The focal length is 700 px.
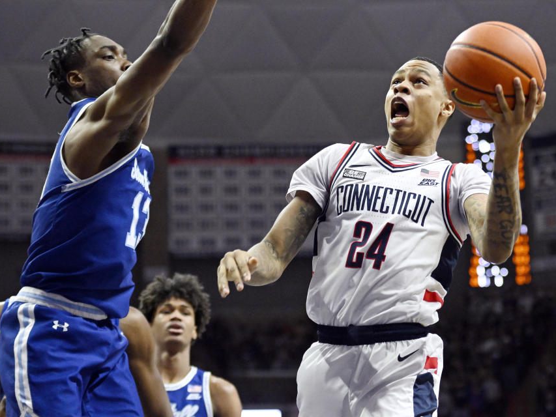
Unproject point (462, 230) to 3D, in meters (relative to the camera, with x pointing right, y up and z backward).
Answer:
(0.83, -0.10, -3.15)

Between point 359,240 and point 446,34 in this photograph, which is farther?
point 446,34

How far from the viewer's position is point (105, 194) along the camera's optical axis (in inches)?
121

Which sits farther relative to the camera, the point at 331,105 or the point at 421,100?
the point at 331,105

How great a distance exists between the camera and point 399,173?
3256 millimetres

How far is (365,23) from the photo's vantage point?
16.6 m

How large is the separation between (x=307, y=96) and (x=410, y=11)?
3119 mm

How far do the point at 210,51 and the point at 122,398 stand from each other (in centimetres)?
1446

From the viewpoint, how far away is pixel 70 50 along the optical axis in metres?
3.51

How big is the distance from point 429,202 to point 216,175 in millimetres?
12182

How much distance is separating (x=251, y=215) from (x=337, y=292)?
1233 cm

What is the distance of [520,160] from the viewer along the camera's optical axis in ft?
41.7

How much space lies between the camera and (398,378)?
2909mm

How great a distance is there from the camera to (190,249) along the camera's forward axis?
50.2 feet

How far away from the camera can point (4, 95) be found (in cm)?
1610

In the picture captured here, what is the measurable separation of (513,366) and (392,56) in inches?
299

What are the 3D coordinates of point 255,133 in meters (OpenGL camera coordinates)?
(-0.55, 1.80, -16.77)

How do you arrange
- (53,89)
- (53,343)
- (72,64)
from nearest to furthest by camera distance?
(53,343) → (72,64) → (53,89)

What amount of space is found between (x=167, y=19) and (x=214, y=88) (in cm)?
1408

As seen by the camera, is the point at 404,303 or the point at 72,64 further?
the point at 72,64

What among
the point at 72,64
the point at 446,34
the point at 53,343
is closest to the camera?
the point at 53,343

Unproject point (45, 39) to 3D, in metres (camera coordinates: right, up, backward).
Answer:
(-5.39, 3.92, -16.26)

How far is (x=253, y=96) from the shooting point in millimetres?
16804
